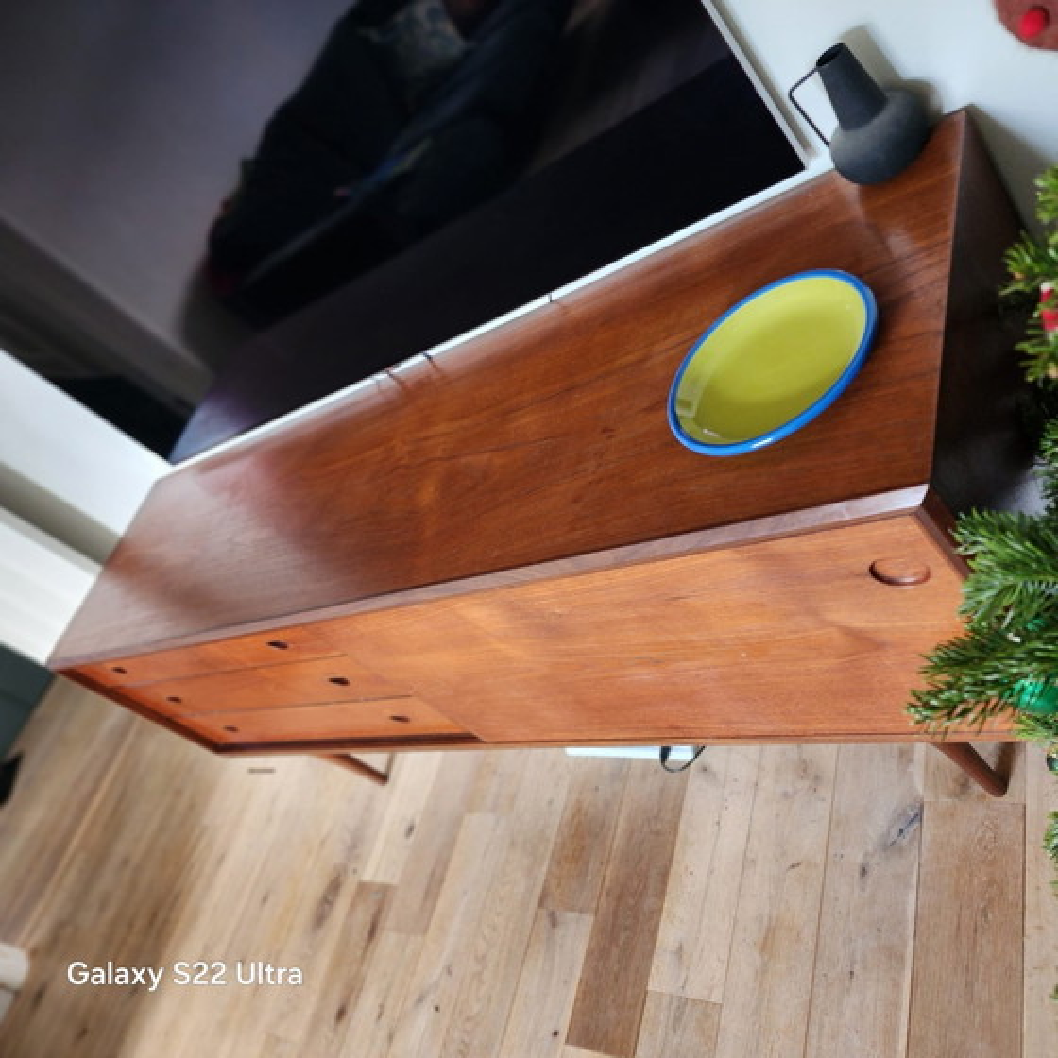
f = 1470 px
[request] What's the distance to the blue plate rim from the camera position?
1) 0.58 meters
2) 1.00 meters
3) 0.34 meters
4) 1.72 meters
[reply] 4) 1.72 meters
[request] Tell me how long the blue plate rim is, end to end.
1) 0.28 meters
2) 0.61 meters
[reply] 1) 0.28 meters
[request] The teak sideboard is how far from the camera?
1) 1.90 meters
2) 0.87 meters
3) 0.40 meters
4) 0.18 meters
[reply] 1) 1.90 meters
